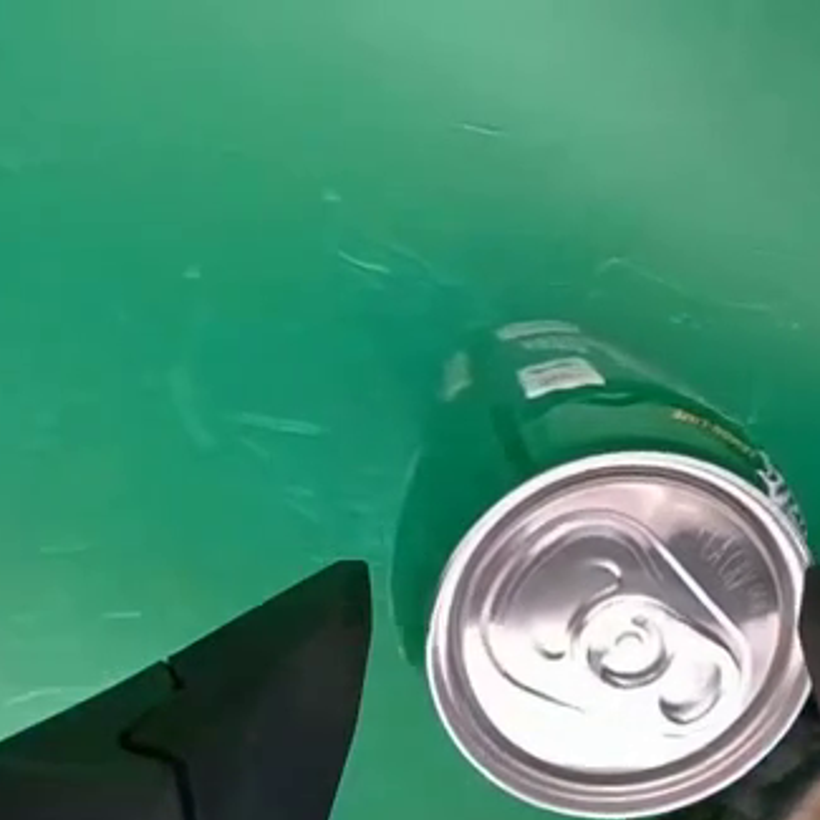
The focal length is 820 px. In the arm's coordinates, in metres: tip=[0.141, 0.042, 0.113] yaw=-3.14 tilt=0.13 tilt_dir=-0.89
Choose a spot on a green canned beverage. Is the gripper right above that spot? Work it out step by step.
Green canned beverage: pixel (619, 629)
Spot straight below the gripper: (594, 587)
Error right in the picture ≈ 0.004 m
Error up in the picture ≈ -0.007 m
Picture right, in the arm's axes = (cos(yaw), sin(yaw)) = (cos(-3.14), sin(-3.14)) = (-1.000, -0.002)
Picture up, in the arm's axes = (-sin(yaw), cos(yaw)) = (0.002, -1.000)
Move = error right × picture right + error up × picture up = 0.004 × (-1.000, -0.002) + (-0.007) × (0.002, -1.000) = (-0.004, 0.007) m
Target = tip + move = (0.141, 0.042) + (-0.004, 0.007) = (0.137, 0.049) m
Length of the move = √((-0.004)² + 0.007²) = 0.008 m
Lined up (within 0.02 m)? 0.008 < 0.02, so yes
